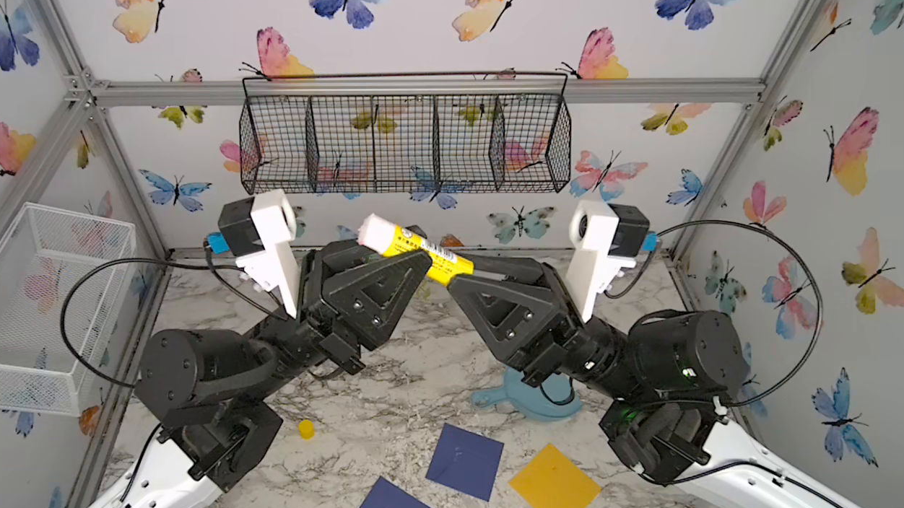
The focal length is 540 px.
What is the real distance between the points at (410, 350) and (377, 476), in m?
0.26
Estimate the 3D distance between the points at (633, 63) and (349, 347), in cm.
83.3
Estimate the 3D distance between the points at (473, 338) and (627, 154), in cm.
47.8
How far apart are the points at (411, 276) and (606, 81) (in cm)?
76.0
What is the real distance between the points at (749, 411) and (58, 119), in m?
1.33
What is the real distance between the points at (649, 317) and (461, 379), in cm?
59.2
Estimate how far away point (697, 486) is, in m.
0.46
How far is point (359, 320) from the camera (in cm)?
41.7
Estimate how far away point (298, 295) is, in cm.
42.1
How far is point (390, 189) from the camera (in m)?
0.97
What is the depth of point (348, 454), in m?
0.94
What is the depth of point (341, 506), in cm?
88.0
